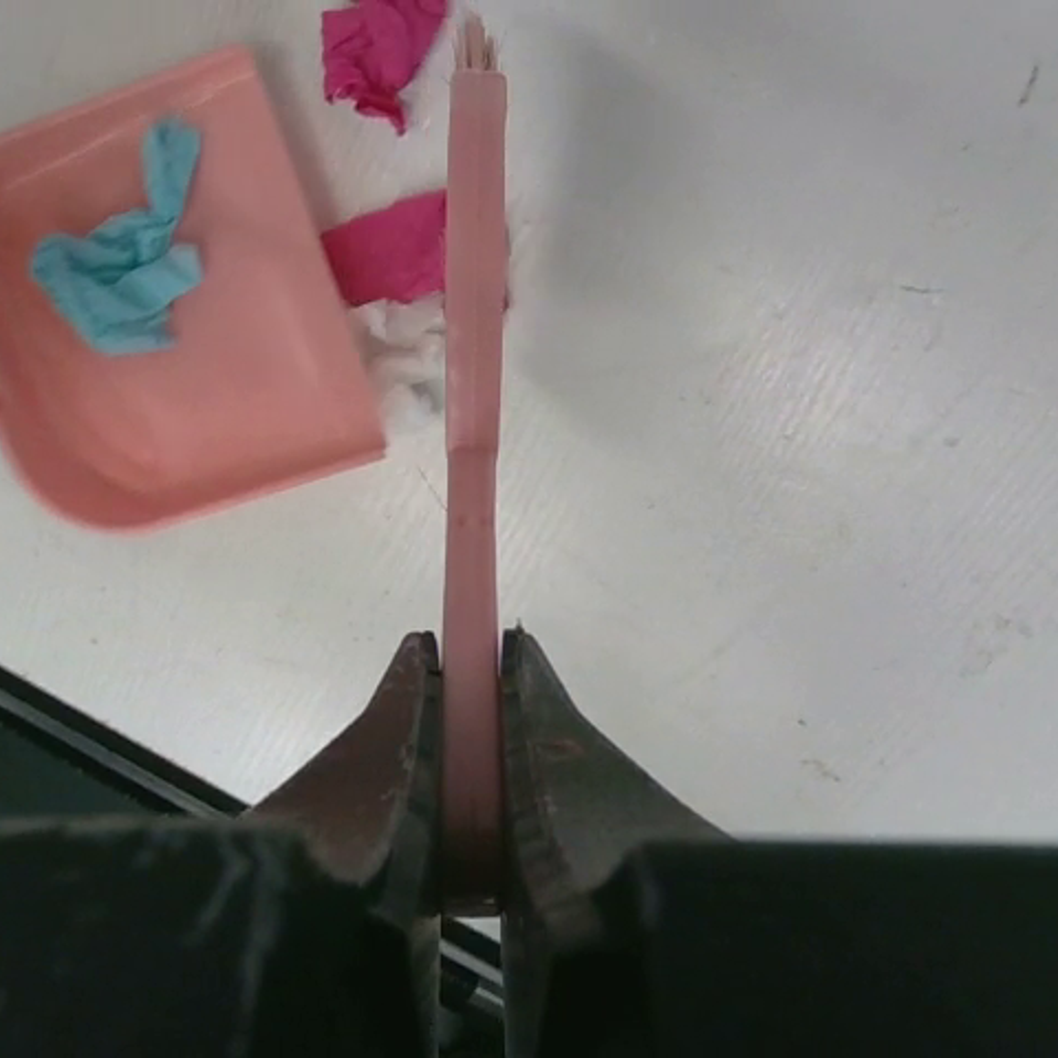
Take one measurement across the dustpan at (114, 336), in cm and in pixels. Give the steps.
Physical size ≈ 15.6 cm
Edge pixels: (39, 120), (176, 516)
Size in the image = sqrt((176 - 39)^2 + (516 - 120)^2) = 419 px
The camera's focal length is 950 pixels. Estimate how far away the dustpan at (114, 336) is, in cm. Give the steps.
Distance = focal length * physical size / size in the image = 950 * 15.6 / 419 = 35.4 cm
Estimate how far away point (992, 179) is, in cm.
30.8
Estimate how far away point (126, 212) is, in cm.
36.1
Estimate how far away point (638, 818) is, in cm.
7.8
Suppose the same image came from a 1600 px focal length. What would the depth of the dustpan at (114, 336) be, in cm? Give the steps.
Distance = focal length * physical size / size in the image = 1600 * 15.6 / 419 = 59.6 cm
